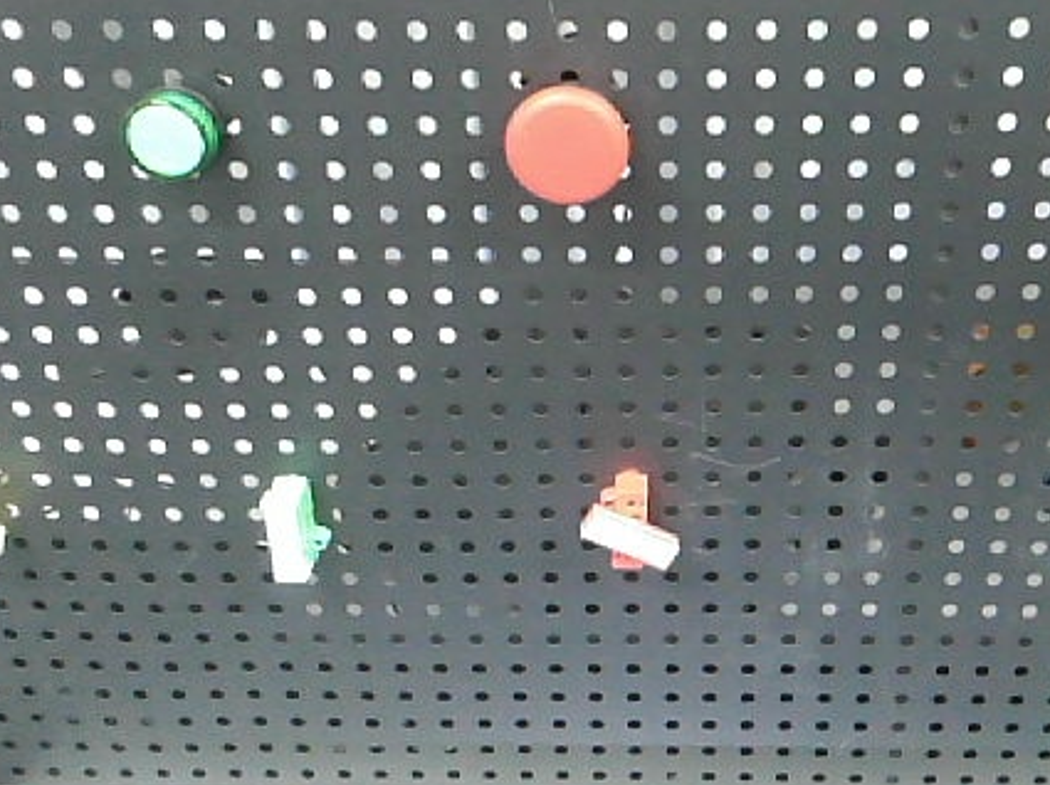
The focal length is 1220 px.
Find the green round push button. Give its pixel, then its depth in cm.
(171, 134), 38.7 cm
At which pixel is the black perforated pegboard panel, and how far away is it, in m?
(890, 260), 0.418 m
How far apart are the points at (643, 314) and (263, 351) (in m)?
0.137
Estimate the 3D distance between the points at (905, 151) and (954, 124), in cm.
1.8
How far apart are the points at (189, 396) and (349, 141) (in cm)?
12.2
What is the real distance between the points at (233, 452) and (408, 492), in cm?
6.7
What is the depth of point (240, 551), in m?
0.477
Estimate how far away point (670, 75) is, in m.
0.389
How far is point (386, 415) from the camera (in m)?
0.446
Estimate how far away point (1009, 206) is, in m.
0.408
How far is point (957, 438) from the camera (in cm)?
45.1
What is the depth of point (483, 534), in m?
0.470
